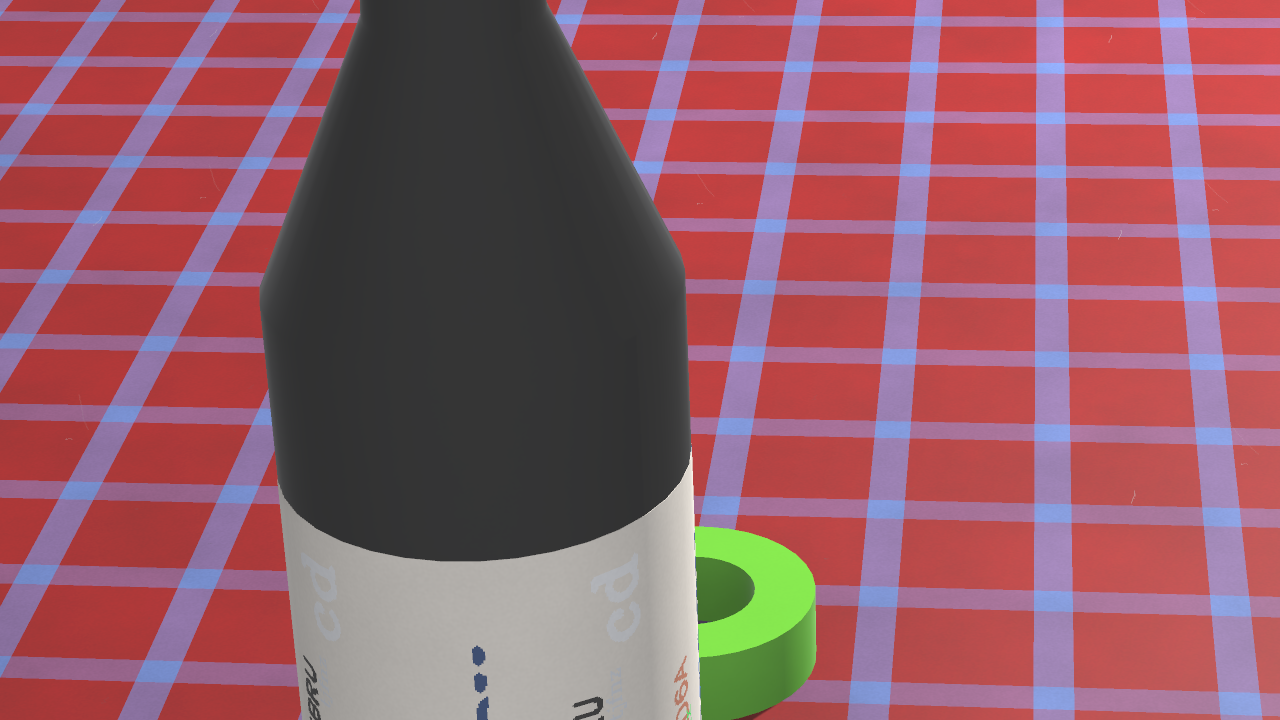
Seen from the camera, of the spot at (1279,534) and the spot at (901,57) the further one is the spot at (901,57).
The spot at (702,640) appears at a camera distance of 76.9 centimeters.
Measured point to point, the spot at (1279,534) and the spot at (473,60) are 37.8 centimeters apart.
The image puts the spot at (541,239) at a depth of 53.6 centimeters.
The distance of the spot at (727,240) from the spot at (541,239) is about 47.9 centimeters.
As far as I can tell, the spot at (446,602) is 55.5 centimeters from the camera.
